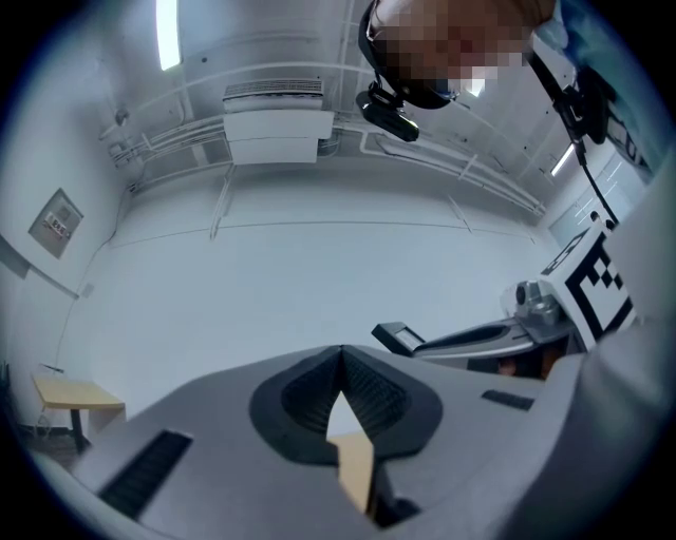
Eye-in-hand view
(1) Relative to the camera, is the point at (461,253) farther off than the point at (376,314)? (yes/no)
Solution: yes
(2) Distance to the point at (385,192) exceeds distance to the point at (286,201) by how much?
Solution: 10.4 inches
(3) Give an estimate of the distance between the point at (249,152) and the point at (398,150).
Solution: 48.8 inches
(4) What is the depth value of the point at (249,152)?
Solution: 40.0 inches
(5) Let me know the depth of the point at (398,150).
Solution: 44.5 inches
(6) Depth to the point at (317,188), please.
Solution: 49.8 inches
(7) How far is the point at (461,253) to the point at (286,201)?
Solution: 58.3 inches
